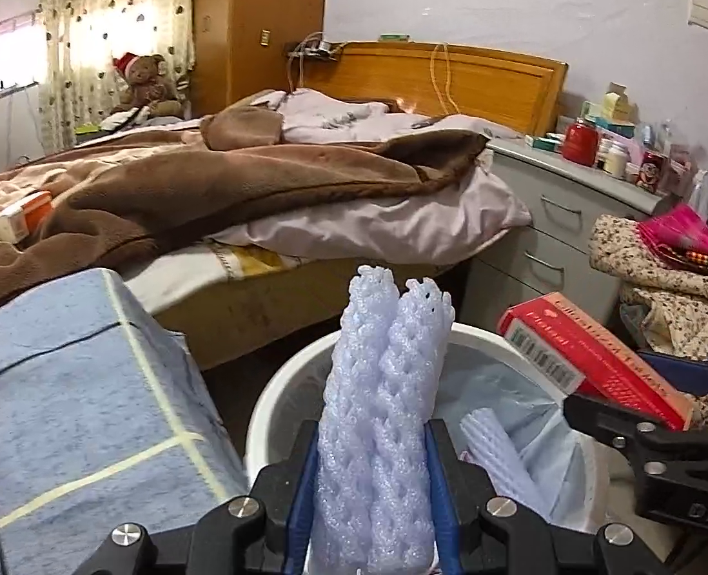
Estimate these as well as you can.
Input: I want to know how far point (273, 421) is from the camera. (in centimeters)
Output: 23.7 centimeters
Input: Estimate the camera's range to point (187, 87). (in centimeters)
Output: 220.4 centimeters
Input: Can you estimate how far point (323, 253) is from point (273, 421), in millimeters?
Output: 483 millimeters
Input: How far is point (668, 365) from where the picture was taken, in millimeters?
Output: 161 millimeters
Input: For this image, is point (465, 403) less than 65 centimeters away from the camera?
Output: yes
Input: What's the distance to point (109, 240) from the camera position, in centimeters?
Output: 57.2 centimeters
